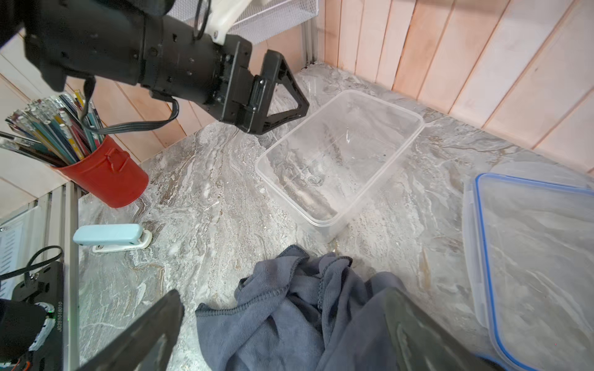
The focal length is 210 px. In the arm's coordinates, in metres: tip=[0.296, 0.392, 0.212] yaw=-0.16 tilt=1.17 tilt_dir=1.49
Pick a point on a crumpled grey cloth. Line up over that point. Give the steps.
Crumpled grey cloth: pixel (289, 321)
Where the gripper would land: (310, 338)
Gap right in the picture ≈ -0.020 m
Gap up in the picture ≈ 0.014 m
Picture right, in the arm's axes = (cos(yaw), sin(yaw)) = (cos(-0.16), sin(-0.16)) = (0.987, -0.159)
Picture up, in the arm's axes = (-sin(yaw), cos(yaw)) = (0.159, 0.987)
Move = gap right × picture right + gap up × picture up = -0.020 × (0.987, -0.159) + 0.014 × (0.159, 0.987) = (-0.018, 0.017) m
Goal = tip + move = (0.296, 0.392) + (-0.018, 0.017) = (0.278, 0.409) m
Length of the move = √((-0.018)² + 0.017²) = 0.025 m
Lined up to begin with (within 0.02 m)? 0.025 ≥ 0.02, so no
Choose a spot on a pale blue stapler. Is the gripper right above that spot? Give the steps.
Pale blue stapler: pixel (109, 234)
Where the gripper would land: (310, 338)
Gap right in the picture ≈ -0.313 m
Gap up in the picture ≈ 0.129 m
Picture right, in the arm's axes = (cos(yaw), sin(yaw)) = (cos(-0.16), sin(-0.16)) = (0.987, -0.159)
Picture up, in the arm's axes = (-sin(yaw), cos(yaw)) = (0.159, 0.987)
Move = gap right × picture right + gap up × picture up = -0.313 × (0.987, -0.159) + 0.129 × (0.159, 0.987) = (-0.288, 0.177) m
Goal = tip + move = (0.296, 0.392) + (-0.288, 0.177) = (0.008, 0.569) m
Length of the move = √((-0.288)² + 0.177²) = 0.338 m
Lined up (within 0.02 m)? 0.338 ≥ 0.02, so no
